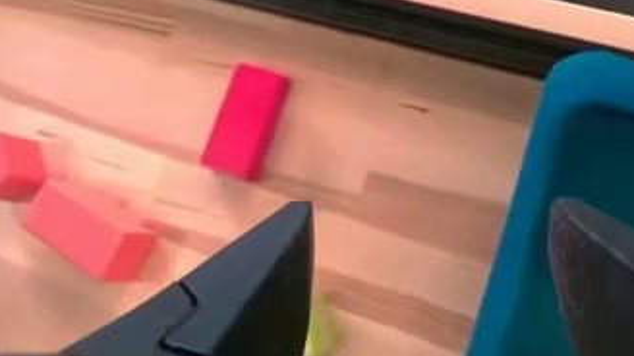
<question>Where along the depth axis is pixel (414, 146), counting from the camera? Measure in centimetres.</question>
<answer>32.8 cm.</answer>
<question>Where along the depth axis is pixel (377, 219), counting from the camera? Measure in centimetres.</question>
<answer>32.8 cm.</answer>
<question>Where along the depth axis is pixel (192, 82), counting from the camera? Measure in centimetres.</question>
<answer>37.6 cm.</answer>
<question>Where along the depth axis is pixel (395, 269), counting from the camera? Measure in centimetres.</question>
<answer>32.2 cm.</answer>
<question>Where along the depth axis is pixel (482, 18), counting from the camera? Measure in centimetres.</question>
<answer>31.3 cm.</answer>
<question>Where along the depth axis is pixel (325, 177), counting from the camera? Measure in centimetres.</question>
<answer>34.1 cm.</answer>
